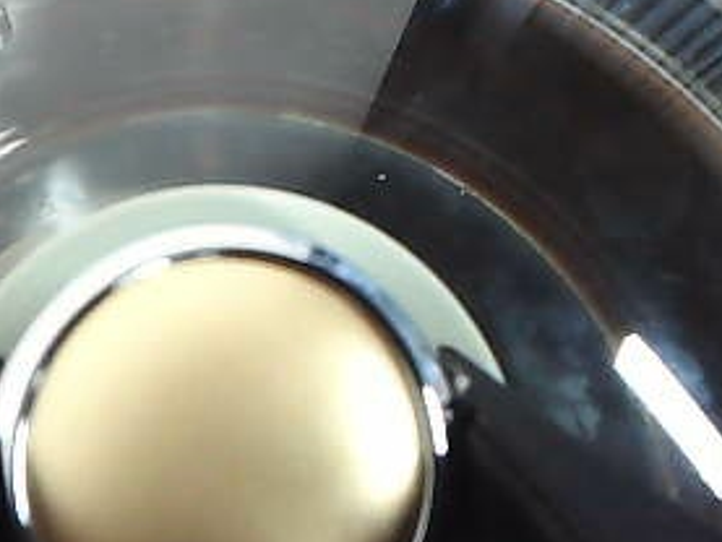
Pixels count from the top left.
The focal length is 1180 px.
Which is nearest the camera out of the point at (457,131) and the point at (162,386)?
the point at (162,386)
How far is the point at (493,113) from where the picture was taken in mm?
221 mm
What is the distance between the point at (493,113) and the point at (533,207), measured point to point in mm?
19 mm
In this image, which is closer: the point at (428,522) or the point at (632,199)?
the point at (428,522)
